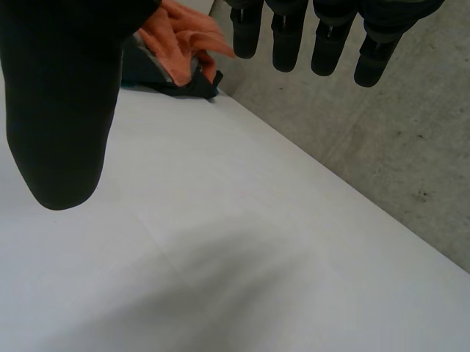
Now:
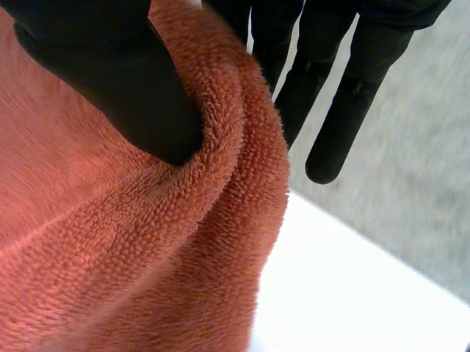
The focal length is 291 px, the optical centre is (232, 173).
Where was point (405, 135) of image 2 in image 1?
out of view
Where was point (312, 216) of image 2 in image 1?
[393, 227]
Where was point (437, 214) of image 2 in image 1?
out of view
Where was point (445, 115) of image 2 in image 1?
out of view
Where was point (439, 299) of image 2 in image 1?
out of view
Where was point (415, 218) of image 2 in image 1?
out of view
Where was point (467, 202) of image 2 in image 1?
out of view
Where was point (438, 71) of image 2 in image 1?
out of view
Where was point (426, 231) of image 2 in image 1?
out of view
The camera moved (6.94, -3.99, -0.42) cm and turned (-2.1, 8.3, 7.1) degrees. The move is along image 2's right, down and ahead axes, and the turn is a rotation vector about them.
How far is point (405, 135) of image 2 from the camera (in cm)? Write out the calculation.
Same point in image 1: out of view, so can't triangulate
Depth ≈ 55.6 cm
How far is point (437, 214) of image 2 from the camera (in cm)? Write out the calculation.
Same point in image 1: out of view, so can't triangulate
Depth ≈ 55.3 cm
